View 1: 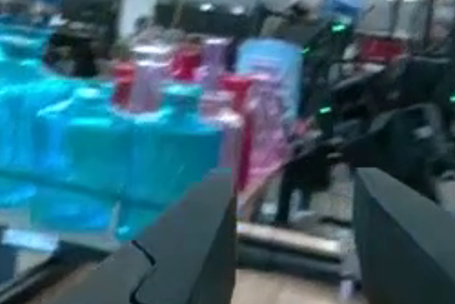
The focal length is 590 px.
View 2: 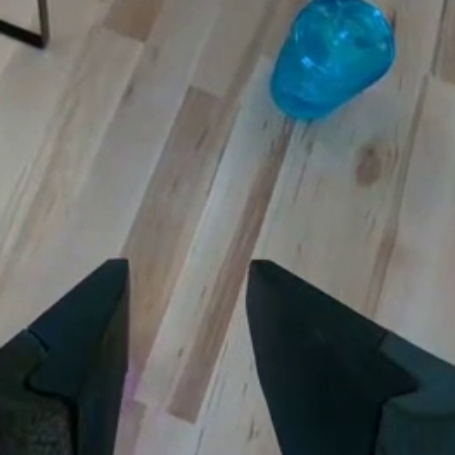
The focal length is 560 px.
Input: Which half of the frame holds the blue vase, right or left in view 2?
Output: Right
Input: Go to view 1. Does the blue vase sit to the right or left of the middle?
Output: Left
